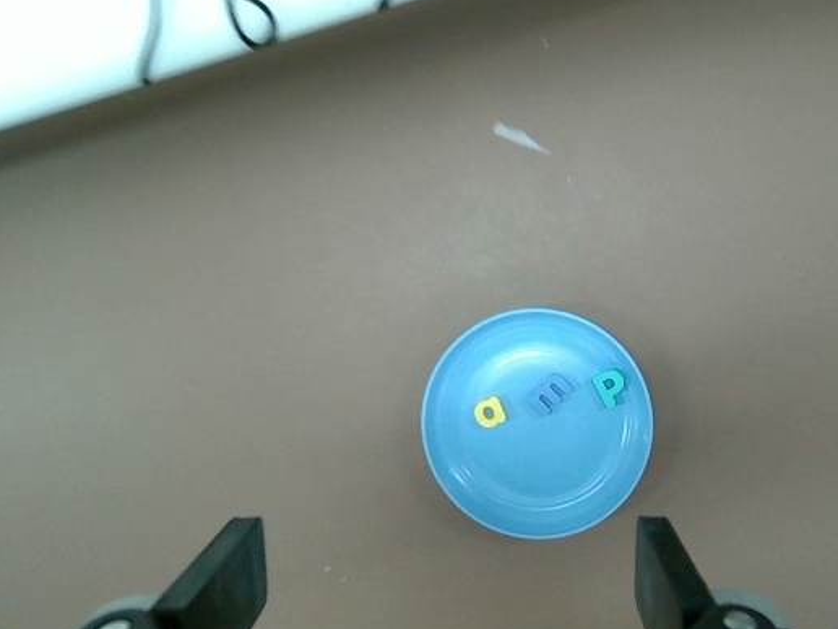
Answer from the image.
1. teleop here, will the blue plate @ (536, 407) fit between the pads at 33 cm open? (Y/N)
Y
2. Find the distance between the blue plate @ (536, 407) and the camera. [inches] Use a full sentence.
The blue plate @ (536, 407) has a depth from the camera of 21.8 in.
